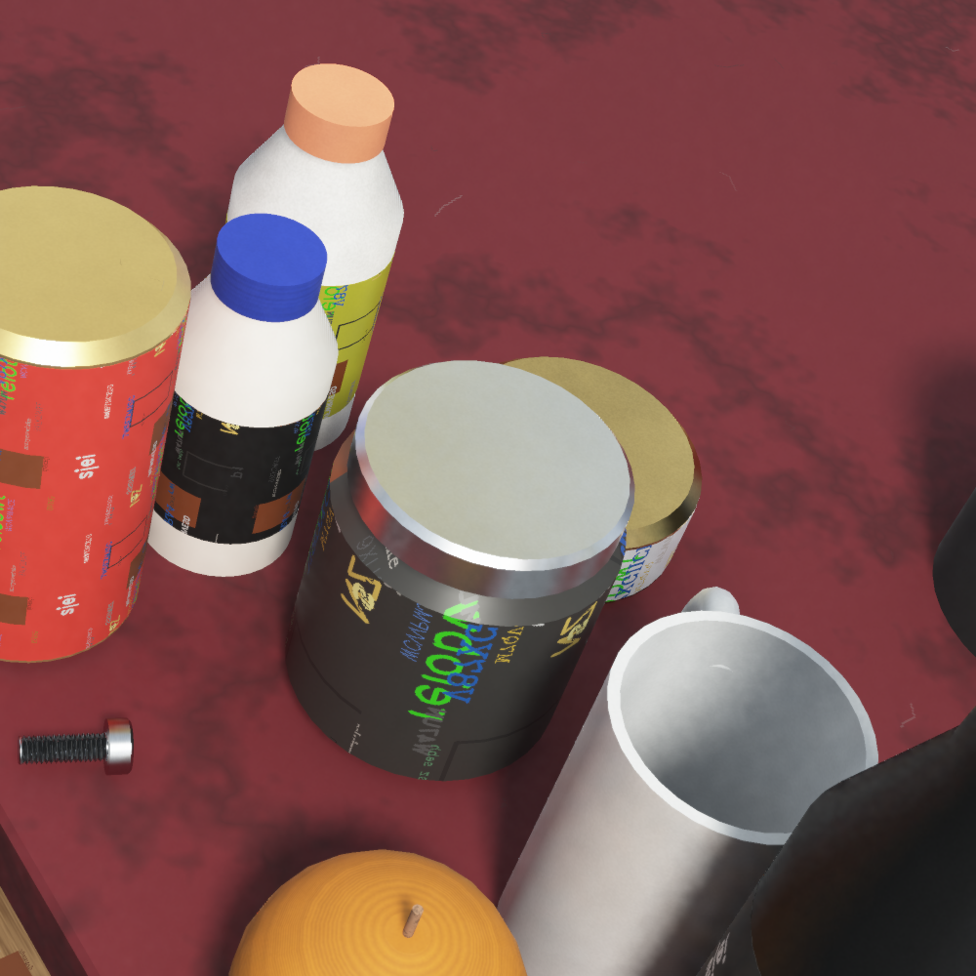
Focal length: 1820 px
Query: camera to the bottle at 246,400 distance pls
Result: 49.6 centimeters.
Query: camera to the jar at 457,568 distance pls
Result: 45.2 centimeters.
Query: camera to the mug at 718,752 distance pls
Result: 47.5 centimeters.
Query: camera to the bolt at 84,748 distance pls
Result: 48.3 centimeters.
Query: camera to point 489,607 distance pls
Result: 46.0 centimeters.
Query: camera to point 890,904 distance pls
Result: 33.2 centimeters.
